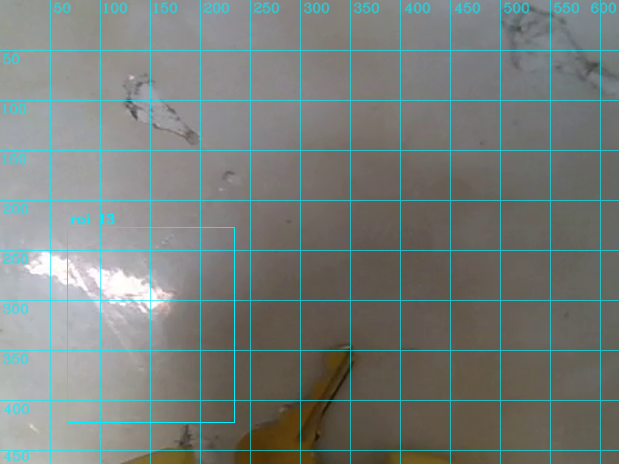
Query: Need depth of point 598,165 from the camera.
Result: 7.6 cm
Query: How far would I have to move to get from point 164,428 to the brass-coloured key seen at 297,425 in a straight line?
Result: 2.3 cm
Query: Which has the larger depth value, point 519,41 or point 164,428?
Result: point 164,428
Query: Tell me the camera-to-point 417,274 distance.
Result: 8.3 cm
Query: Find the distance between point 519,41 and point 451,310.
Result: 3.6 cm
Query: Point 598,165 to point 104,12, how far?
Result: 6.9 cm
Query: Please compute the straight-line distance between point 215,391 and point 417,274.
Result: 3.7 cm
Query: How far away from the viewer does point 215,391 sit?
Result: 9.3 cm
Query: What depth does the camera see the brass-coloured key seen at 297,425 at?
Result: 9.0 cm
